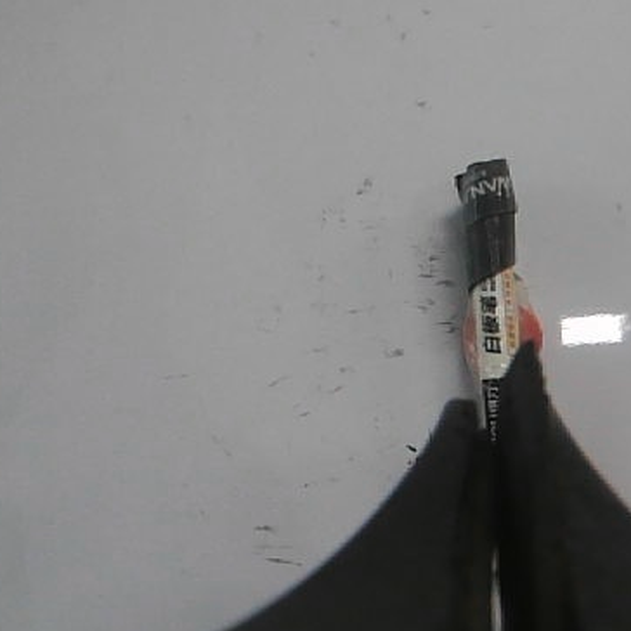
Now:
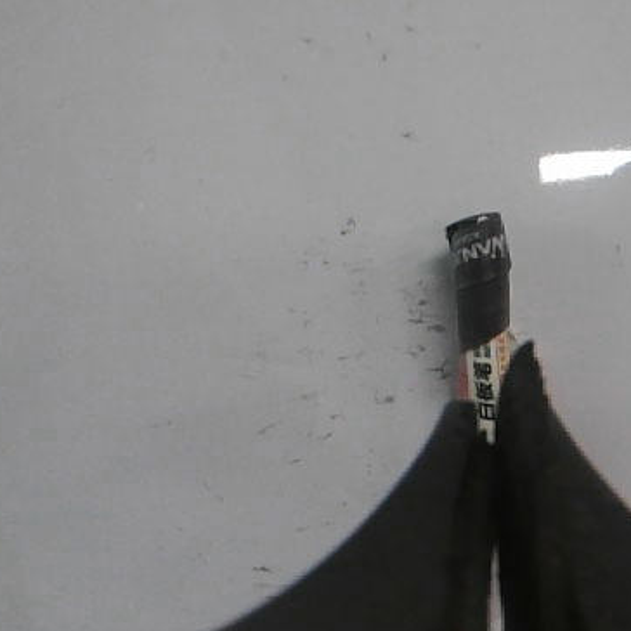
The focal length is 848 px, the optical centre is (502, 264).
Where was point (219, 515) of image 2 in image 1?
[225, 470]
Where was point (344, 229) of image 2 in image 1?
[360, 189]
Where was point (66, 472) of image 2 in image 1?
[79, 424]
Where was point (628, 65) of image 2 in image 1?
[624, 42]
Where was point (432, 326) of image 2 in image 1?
[442, 281]
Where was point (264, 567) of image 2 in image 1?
[267, 526]
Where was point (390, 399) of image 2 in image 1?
[400, 352]
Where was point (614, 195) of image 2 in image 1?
[615, 158]
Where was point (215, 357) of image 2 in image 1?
[232, 310]
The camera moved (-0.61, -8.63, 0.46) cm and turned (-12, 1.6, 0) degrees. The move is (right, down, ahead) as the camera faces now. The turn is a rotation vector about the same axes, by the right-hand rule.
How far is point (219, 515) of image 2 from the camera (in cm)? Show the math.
Match in image 1: (225, 470)
Lens distortion: small
Corrected for the turn = (225, 470) rotated by (12, -1.6, 0) degrees = (207, 290)
Shift in y = 290 - 515 = -225 px
Pixels from centre = 290 - 264 = 26 px
Depth = (focal length * move down - pixels from centre * move ahead) / shift = (848 * (-8.63) - 26 * 0.46) / (-225) = (-7318.24 - 11.96) / (-225) = -7330.2 / (-225) = 32.6 cm
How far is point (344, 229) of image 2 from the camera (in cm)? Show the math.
Match in image 1: (360, 189)
Lens distortion: small
Corrected for the turn = (360, 189) rotated by (12, -1.6, 0) degrees = (329, 3)
Shift in y = 3 - 229 = -226 px
Pixels from centre = 3 - 264 = -261 px
Depth = (focal length * move down - pixels from centre * move ahead) / shift = (848 * (-8.63) - (-261) * 0.46) / (-226) = (-7318.24 - (-120.06)) / (-226) = -7198.18 / (-226) = 31.9 cm
